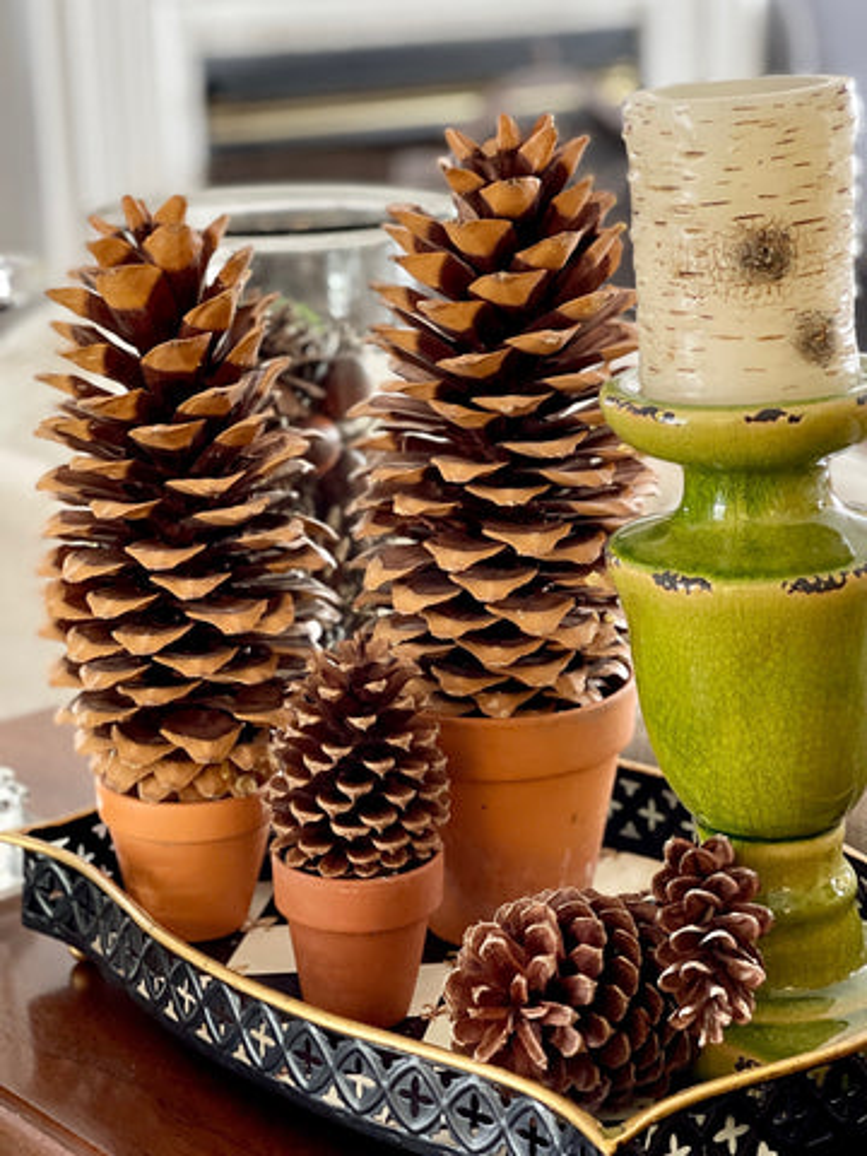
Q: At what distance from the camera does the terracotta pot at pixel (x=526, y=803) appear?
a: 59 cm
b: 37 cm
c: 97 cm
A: c
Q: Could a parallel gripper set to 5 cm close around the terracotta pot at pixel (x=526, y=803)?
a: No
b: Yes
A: a
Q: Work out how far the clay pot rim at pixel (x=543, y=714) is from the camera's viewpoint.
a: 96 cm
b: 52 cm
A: a
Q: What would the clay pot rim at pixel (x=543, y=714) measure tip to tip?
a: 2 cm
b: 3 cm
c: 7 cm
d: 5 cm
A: c
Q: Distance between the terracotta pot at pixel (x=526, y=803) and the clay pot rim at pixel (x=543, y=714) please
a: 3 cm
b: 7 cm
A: a
